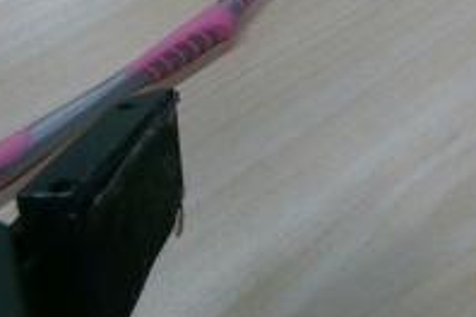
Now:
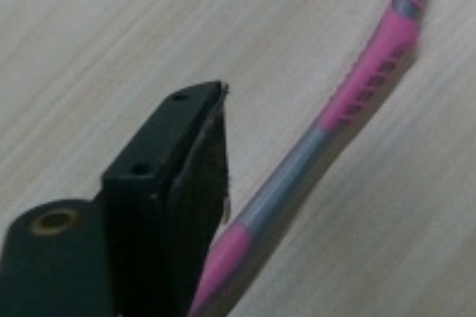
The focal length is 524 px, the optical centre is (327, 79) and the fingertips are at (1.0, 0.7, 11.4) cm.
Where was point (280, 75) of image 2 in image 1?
[116, 40]
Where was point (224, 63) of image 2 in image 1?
[76, 27]
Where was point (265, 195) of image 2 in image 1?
[60, 113]
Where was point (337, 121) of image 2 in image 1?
[142, 69]
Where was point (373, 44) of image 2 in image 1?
[191, 22]
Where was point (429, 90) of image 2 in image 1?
[233, 71]
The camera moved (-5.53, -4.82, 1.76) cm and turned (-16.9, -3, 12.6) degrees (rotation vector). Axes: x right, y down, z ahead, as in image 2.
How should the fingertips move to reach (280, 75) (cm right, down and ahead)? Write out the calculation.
In image 1: (116, 40)
Lens distortion: small
Corrected for the turn = (116, 40) rotated by (16.9, 3, -12.6) degrees = (116, -72)
Disparity in x = 116 - 280 = -164 px
Pixels from centre = 116 - 327 = -211 px
Depth = (focal length * move right - pixels from centre * move ahead) / disparity = (524 * (-5.53) - (-211) * 1.76) / (-164) = (-2897.72 - (-371.36)) / (-164) = -2526.36 / (-164) = 15.4 cm
Right of the camera = (x - centre x) * depth / focal length = (280 - 327) * 15.4 / 524 = -1.4 cm
Down from the camera = (y - centre y) * depth / focal length = (75 - 79) * 15.4 / 524 = -0.1 cm
From the fingertips = (right, down, depth) - fingertips = (-1.4, -0.1, 15.4) - (1.0, 0.7, 11.4) = (-2.4, -0.8, 4.0) cm
Would the fingertips close on that exact spot? no
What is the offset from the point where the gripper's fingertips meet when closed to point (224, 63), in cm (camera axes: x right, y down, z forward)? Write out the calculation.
In image 1: (76, 27)
Lens distortion: small
Corrected for the turn = (76, 27) rotated by (16.9, 3, -12.6) degrees = (72, -77)
Disparity in x = 72 - 224 = -152 px
Pixels from centre = 72 - 327 = -255 px
Depth = (focal length * move right - pixels from centre * move ahead) / disparity = (524 * (-5.53) - (-255) * 1.76) / (-152) = (-2897.72 - (-448.8)) / (-152) = -2448.92 / (-152) = 16.1 cm
Right of the camera = (x - centre x) * depth / focal length = (224 - 327) * 16.1 / 524 = -3.2 cm
Down from the camera = (y - centre y) * depth / focal length = (63 - 79) * 16.1 / 524 = -0.5 cm
From the fingertips = (right, down, depth) - fingertips = (-3.2, -0.5, 16.1) - (1.0, 0.7, 11.4) = (-4.2, -1.2, 4.7) cm
Would the fingertips close on that exact spot? no
